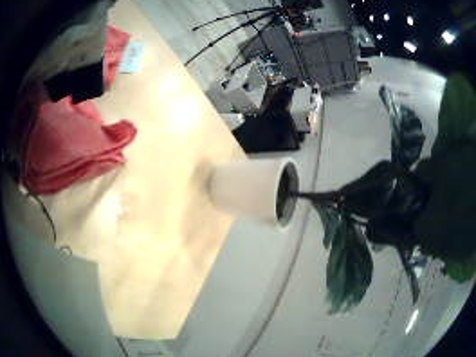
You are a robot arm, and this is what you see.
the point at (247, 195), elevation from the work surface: 144 mm.
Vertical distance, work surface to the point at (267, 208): 196 mm.
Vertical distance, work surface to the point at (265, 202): 190 mm.
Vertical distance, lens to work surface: 323 mm.
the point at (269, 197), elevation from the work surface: 199 mm.
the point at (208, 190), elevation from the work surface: 0 mm.
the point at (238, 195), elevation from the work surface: 118 mm.
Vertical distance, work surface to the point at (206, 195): 0 mm.
